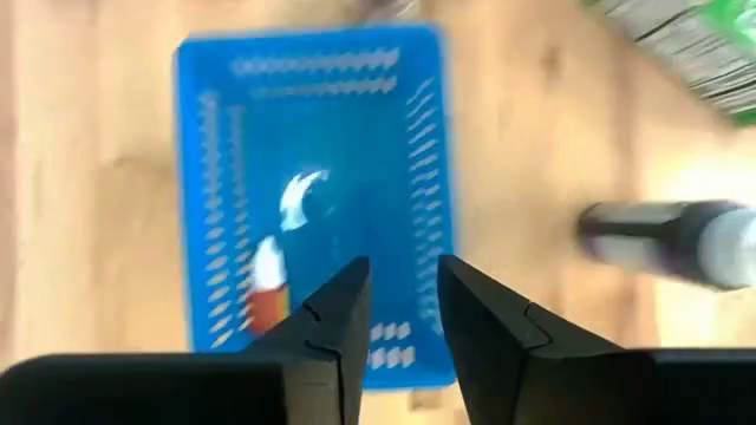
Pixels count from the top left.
**Work out how far left or right the small white-and-orange bottle seen at [266, 283] is from the claw. (Unit: cm) Use a full sentence.**
For the fingers to line up with the small white-and-orange bottle seen at [266, 283], the hand should shift 6.7 cm to the left.

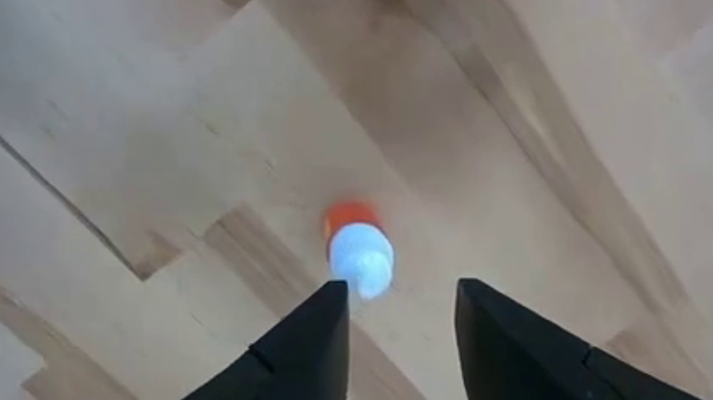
**Work out how far left or right the small orange white-capped bottle is from the claw. (Unit: cm) Use a full sentence.**
For the fingers to line up with the small orange white-capped bottle, the hand should shift 1.2 cm to the left.

